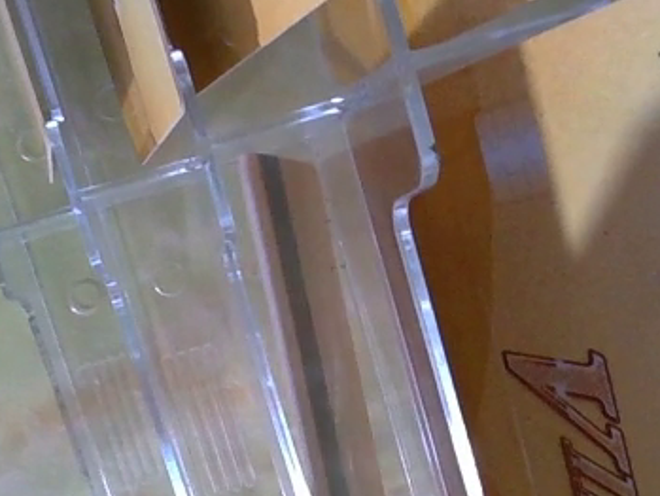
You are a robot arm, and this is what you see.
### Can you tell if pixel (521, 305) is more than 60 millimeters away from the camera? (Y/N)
Y

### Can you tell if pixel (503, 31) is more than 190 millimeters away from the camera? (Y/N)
N

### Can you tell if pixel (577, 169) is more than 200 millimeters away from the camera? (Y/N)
N

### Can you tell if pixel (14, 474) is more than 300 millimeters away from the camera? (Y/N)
N

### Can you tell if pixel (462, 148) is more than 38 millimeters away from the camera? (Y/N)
Y

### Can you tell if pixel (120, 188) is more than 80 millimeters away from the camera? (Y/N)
Y

